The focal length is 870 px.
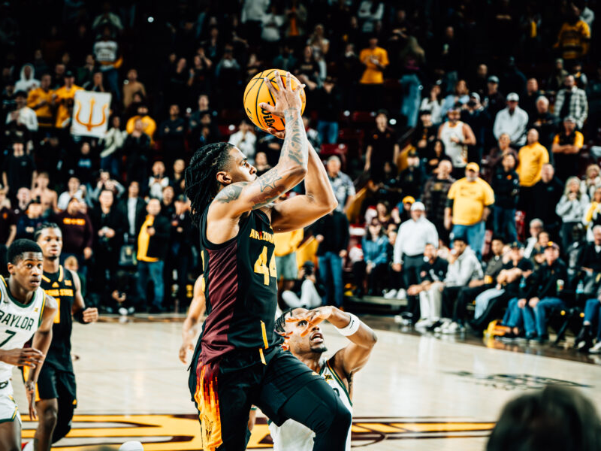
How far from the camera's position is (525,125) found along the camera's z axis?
1709 centimetres

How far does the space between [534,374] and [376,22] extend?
12981mm

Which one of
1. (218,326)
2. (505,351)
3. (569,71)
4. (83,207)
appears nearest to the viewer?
(218,326)

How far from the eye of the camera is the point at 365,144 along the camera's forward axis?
20592mm

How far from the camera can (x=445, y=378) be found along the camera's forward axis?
10140mm

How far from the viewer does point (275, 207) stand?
420 centimetres

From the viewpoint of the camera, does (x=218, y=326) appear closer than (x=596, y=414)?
No

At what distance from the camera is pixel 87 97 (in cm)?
1781

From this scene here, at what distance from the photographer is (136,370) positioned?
994 cm

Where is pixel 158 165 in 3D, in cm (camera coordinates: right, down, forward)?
(-276, -116, 1685)

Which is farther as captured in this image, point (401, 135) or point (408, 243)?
point (401, 135)

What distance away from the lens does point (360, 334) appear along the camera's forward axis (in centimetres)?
443

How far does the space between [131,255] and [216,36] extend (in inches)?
269

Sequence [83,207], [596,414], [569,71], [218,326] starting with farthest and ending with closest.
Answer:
[569,71] > [83,207] > [218,326] > [596,414]

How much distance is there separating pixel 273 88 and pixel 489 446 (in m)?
2.71

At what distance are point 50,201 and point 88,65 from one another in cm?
466

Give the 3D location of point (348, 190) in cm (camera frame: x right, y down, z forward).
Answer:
(98, -71, 1752)

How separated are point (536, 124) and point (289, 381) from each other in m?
14.1

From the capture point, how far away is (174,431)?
270 inches

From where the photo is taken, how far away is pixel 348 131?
20.9 m

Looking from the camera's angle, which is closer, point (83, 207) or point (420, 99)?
point (83, 207)

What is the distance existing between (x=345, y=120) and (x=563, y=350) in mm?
9732

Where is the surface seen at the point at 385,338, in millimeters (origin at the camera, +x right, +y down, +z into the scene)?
(1342, 1796, 13778)
